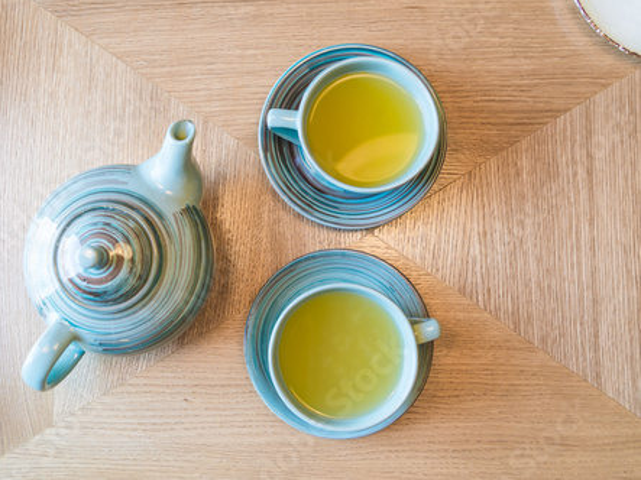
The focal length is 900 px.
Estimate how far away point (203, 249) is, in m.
0.69
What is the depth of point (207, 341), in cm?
73.8
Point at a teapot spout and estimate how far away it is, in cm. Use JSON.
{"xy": [174, 169], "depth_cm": 64.3}
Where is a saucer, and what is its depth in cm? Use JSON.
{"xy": [293, 155], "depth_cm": 71.9}
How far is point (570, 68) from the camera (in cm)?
74.8
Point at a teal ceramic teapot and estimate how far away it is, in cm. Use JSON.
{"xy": [117, 259], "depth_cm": 63.3}
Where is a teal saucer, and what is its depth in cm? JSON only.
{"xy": [311, 279], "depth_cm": 71.9}
